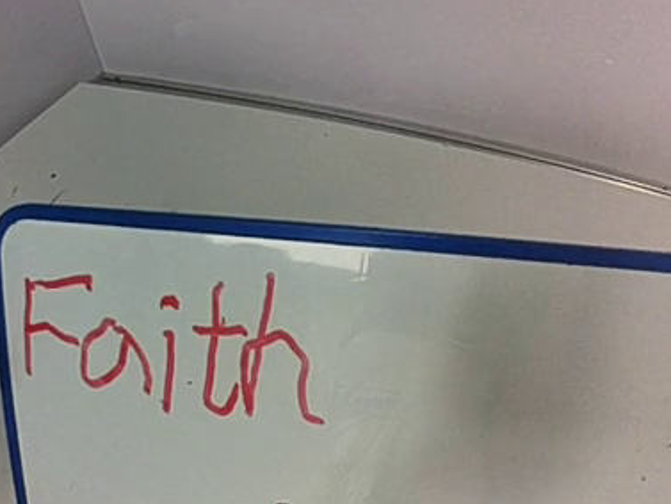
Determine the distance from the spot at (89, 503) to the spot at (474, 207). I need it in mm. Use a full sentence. As the crow flies, the spot at (89, 503) to the spot at (474, 207) is 363mm.
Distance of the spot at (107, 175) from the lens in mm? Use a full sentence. The camera depth at the spot at (107, 175) is 568mm.
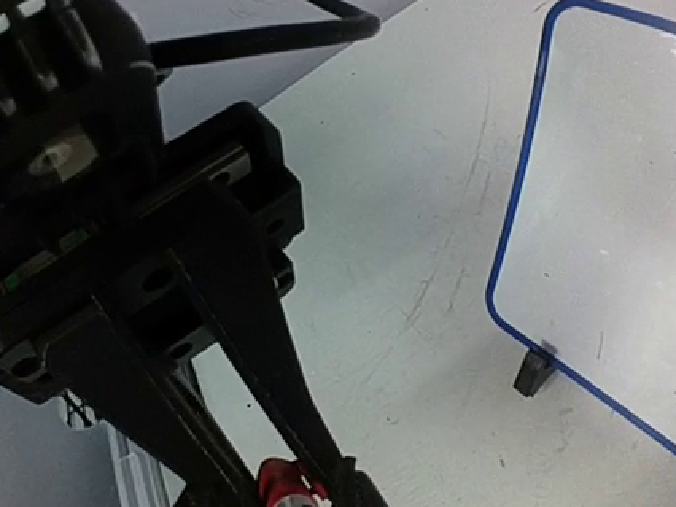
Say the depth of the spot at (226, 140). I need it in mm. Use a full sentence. In this image, the depth of the spot at (226, 140) is roughly 145mm.
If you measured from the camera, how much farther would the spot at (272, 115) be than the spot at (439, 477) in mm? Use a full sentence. The range offset of the spot at (272, 115) beyond the spot at (439, 477) is 302mm.
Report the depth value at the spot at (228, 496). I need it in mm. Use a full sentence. Looking through the camera, the spot at (228, 496) is about 115mm away.
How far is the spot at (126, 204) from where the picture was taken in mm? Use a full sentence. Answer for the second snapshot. By my estimate, the spot at (126, 204) is 128mm from the camera.
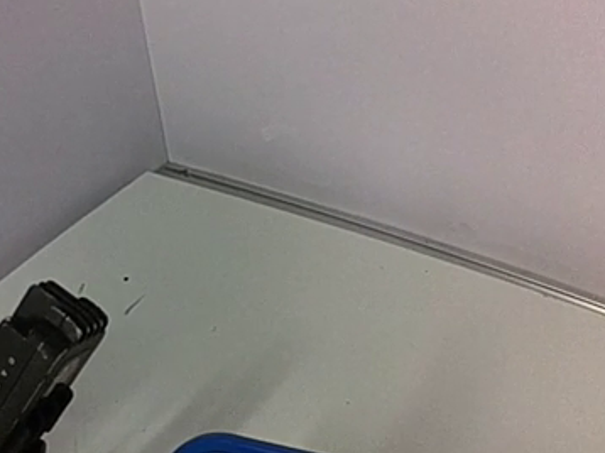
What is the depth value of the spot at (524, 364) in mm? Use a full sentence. The camera depth at the spot at (524, 364) is 433mm.
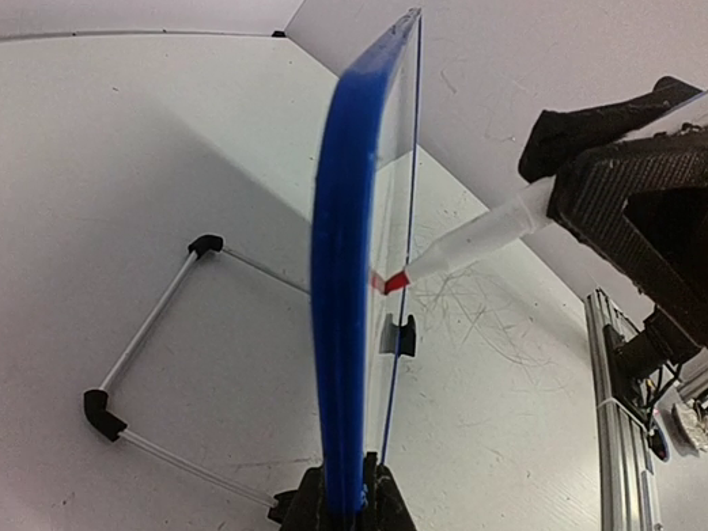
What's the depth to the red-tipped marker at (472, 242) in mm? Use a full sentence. The distance between the lens and the red-tipped marker at (472, 242) is 101mm.
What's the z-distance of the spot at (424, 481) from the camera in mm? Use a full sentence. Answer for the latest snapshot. The camera depth at the spot at (424, 481) is 278mm.
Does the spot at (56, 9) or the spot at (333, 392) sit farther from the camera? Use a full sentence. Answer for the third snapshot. From the camera's viewpoint, the farther of the spot at (56, 9) and the spot at (333, 392) is the spot at (56, 9).
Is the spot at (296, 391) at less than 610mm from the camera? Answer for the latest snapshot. Yes.
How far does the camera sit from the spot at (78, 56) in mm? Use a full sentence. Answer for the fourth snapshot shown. The range from the camera to the spot at (78, 56) is 357mm.
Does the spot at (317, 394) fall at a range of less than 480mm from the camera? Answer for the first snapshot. Yes.
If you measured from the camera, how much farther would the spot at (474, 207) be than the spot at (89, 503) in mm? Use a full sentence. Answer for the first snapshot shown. The extra depth of the spot at (474, 207) over the spot at (89, 503) is 255mm.
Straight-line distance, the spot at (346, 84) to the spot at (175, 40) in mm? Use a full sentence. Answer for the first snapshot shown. Taking depth into account, the spot at (346, 84) and the spot at (175, 40) are 221mm apart.
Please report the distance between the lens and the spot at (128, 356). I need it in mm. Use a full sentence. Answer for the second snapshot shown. The spot at (128, 356) is at a depth of 115mm.
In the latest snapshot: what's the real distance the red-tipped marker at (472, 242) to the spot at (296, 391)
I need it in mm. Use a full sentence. The red-tipped marker at (472, 242) and the spot at (296, 391) are 198mm apart.
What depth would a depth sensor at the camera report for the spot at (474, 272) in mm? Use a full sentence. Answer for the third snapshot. The camera depth at the spot at (474, 272) is 523mm.
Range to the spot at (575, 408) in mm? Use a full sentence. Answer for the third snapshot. The spot at (575, 408) appears at a camera distance of 394mm.
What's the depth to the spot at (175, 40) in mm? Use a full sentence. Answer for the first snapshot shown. From the lens, the spot at (175, 40) is about 673mm away.
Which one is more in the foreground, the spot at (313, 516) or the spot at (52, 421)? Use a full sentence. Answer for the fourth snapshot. Of the spot at (313, 516) and the spot at (52, 421), the shallower in depth is the spot at (313, 516).
